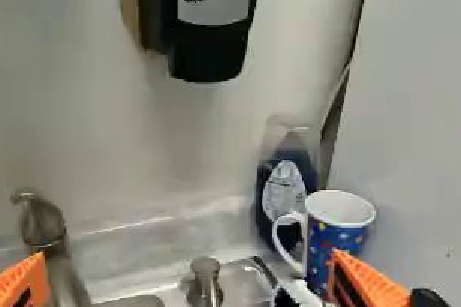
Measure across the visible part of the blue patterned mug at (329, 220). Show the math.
Actual span ≈ 13.5 cm
Endpoints: (293, 268), (350, 193)
Span in the image = √((350 − 293)² + (268 − 193)²) = 94 px
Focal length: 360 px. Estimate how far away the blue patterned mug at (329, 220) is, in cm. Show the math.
Depth = focal length × actual span / span in the image = 360 × 13.5 / 94 = 51.7 cm
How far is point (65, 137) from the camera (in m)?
0.470
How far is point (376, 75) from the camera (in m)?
0.449
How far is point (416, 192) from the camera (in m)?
0.415
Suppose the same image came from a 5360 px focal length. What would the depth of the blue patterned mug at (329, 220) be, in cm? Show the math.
Depth = focal length × actual span / span in the image = 5360 × 13.5 / 94 = 769.8 cm
